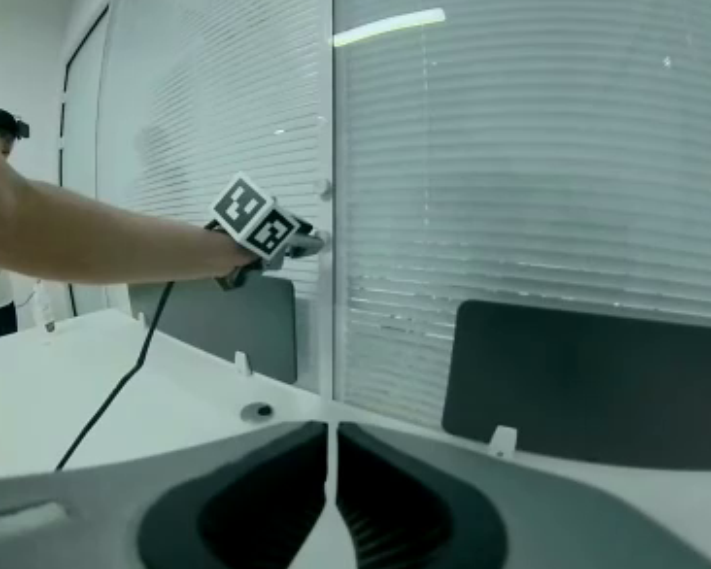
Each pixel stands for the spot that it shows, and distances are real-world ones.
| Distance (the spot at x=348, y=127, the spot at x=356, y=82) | 3.3 in |
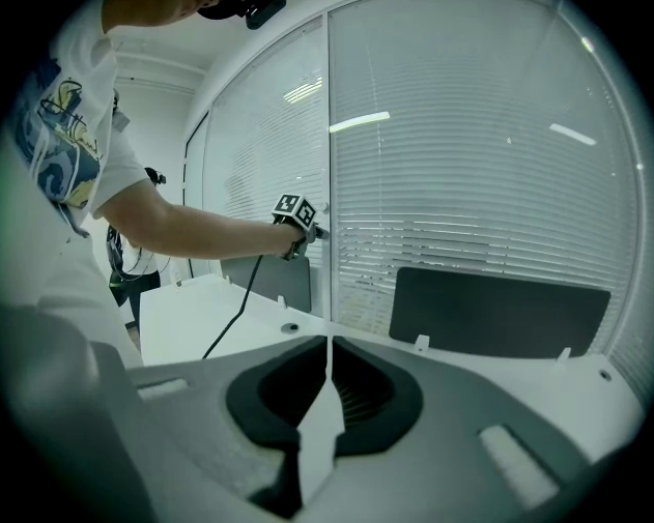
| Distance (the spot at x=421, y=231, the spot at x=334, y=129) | 17.4 in |
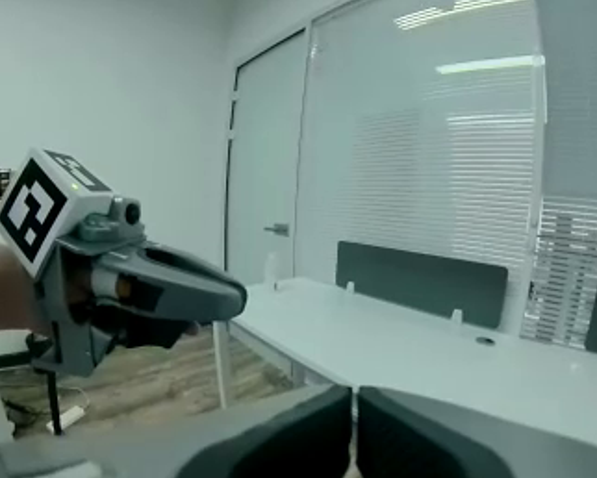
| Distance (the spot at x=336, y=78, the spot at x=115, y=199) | 59.3 in |
